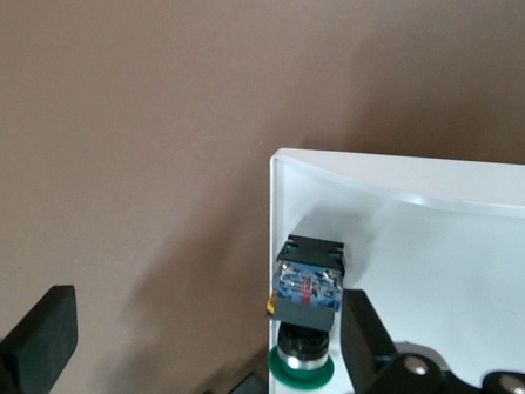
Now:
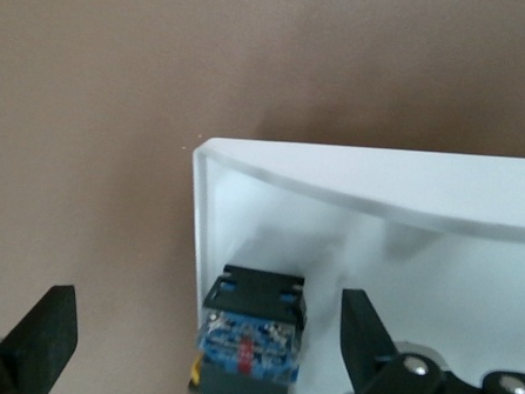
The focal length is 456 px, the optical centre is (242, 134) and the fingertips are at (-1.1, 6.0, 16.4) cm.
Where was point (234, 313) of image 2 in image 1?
[298, 263]
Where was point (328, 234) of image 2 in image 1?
[363, 212]
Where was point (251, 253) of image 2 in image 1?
[308, 226]
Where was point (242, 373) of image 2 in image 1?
[304, 303]
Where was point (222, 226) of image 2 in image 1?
[288, 209]
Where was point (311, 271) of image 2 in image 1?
[349, 238]
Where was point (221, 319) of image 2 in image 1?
[290, 267]
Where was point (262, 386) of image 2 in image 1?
[317, 311]
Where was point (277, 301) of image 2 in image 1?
[327, 257]
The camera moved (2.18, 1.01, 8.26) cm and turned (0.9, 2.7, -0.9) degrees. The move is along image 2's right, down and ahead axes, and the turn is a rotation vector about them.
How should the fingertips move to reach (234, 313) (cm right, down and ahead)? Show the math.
Match in image 1: (298, 263)
Lens distortion: small
Corrected for the turn = (298, 263) rotated by (-0.9, -2.7, 0.9) degrees = (274, 271)
Shift in y = 271 - 313 = -42 px
Pixels from centre = 271 - 134 = 137 px
Depth = (focal length · move down - pixels from centre · move ahead) / shift = (456 · 1.01 - 137 · 8.26) / (-42) = (460.56 - 1131.62) / (-42) = -671.06 / (-42) = 16.0 cm
Right of the camera = (x - centre x) · depth / focal length = (234 - 242) · 16.0 / 456 = -0.3 cm
Down from the camera = (y - centre y) · depth / focal length = (313 - 134) · 16.0 / 456 = 6.3 cm
Offset = (right, down, depth) - fingertips = (-0.3, 6.3, 16.0) - (-1.1, 6.0, 16.4) = (0.8, 0.3, -0.4) cm
Between the fingers? yes
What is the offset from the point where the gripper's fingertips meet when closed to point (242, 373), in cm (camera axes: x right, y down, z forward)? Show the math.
Match in image 1: (304, 303)
Lens distortion: small
Corrected for the turn = (304, 303) rotated by (-0.9, -2.7, 0.9) degrees = (280, 311)
Shift in y = 311 - 373 = -62 px
Pixels from centre = 311 - 134 = 177 px
Depth = (focal length · move down - pixels from centre · move ahead) / shift = (456 · 1.01 - 177 · 8.26) / (-62) = (460.56 - 1462.02) / (-62) = -1001.46 / (-62) = 16.2 cm
Right of the camera = (x - centre x) · depth / focal length = (242 - 242) · 16.2 / 456 = 0.0 cm
Down from the camera = (y - centre y) · depth / focal length = (373 - 134) · 16.2 / 456 = 8.5 cm
Offset = (right, down, depth) - fingertips = (0.0, 8.5, 16.2) - (-1.1, 6.0, 16.4) = (1.1, 2.5, -0.2) cm
Between the fingers? no
